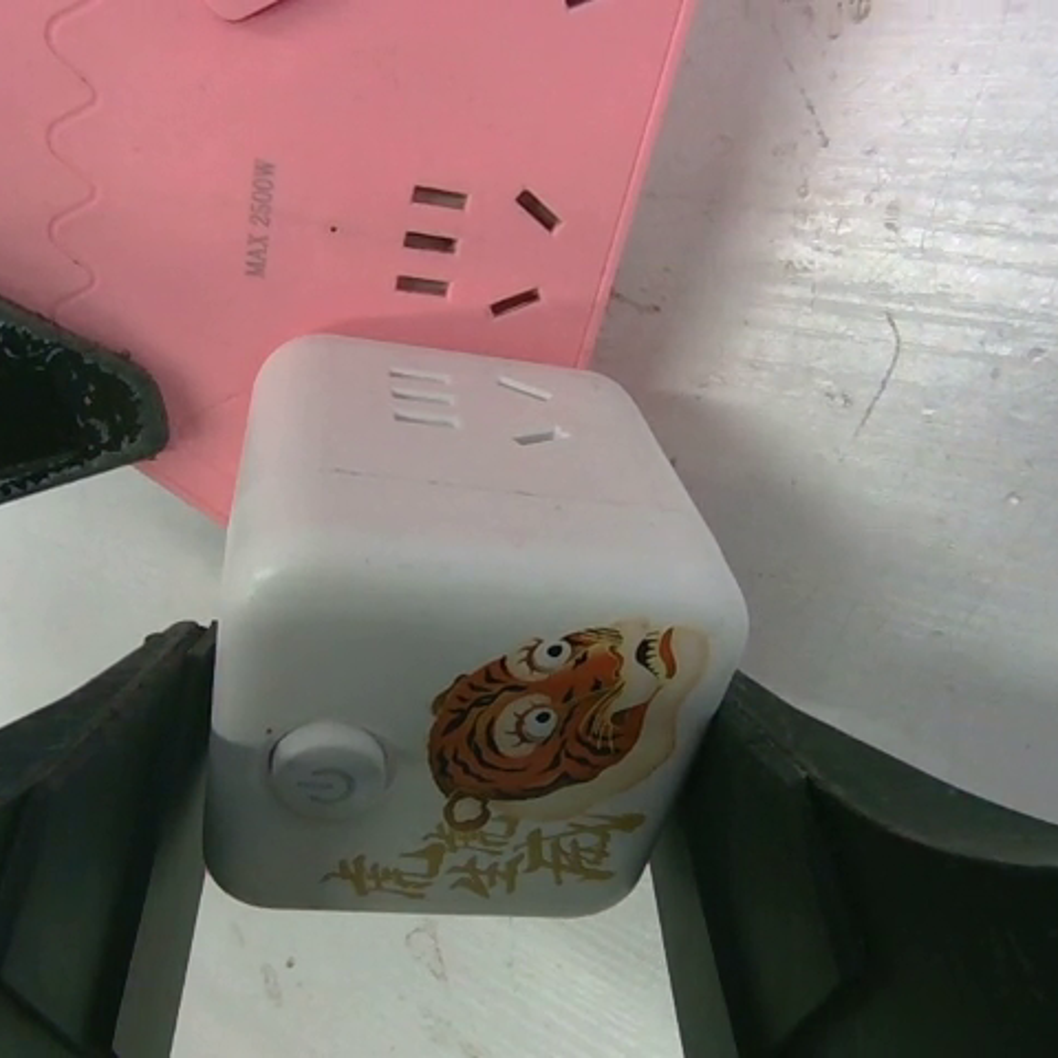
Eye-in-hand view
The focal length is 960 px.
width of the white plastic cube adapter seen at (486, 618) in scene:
0.055 metres
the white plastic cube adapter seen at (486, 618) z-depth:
0.097 metres
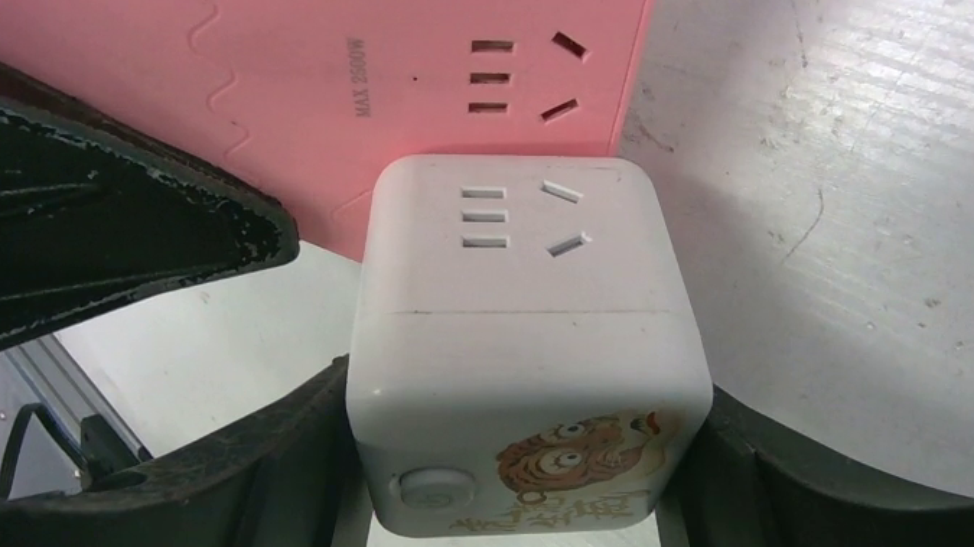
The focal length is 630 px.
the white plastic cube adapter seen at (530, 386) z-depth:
0.091 metres
